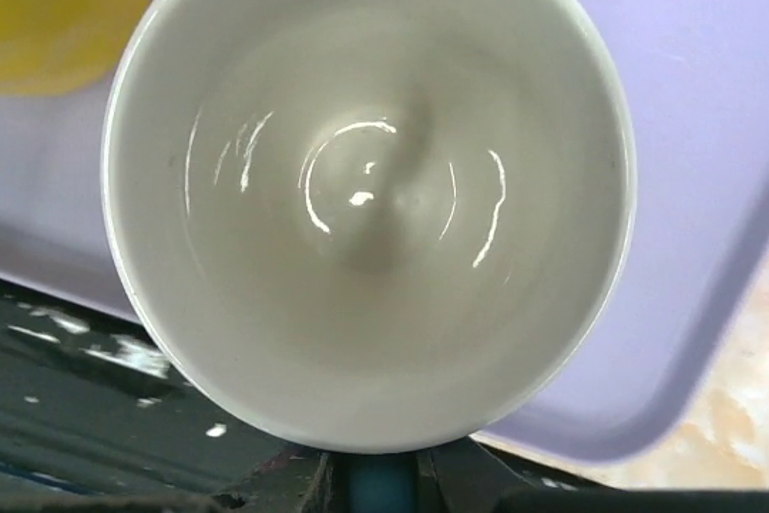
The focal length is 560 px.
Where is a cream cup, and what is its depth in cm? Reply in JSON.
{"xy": [368, 210], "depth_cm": 13.6}
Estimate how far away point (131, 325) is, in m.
0.192
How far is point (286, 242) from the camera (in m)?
0.127
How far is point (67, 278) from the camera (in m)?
0.185
